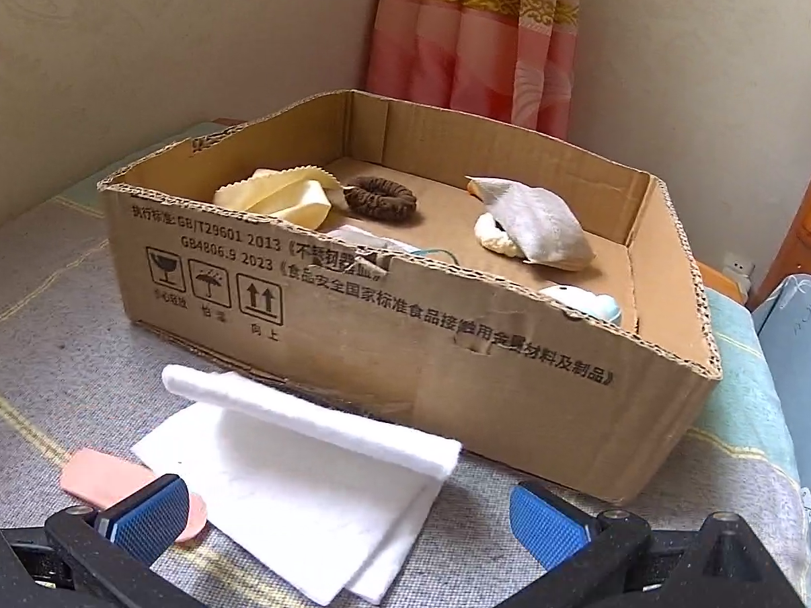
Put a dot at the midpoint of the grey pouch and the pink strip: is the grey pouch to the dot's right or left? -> Right
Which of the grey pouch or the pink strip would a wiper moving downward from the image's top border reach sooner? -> The grey pouch
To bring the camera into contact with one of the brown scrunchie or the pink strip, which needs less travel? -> The pink strip
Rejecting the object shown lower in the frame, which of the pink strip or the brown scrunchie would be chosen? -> The brown scrunchie
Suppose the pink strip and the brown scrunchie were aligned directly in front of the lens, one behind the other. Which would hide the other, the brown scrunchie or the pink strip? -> The pink strip
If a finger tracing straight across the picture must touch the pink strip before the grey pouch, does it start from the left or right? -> Left
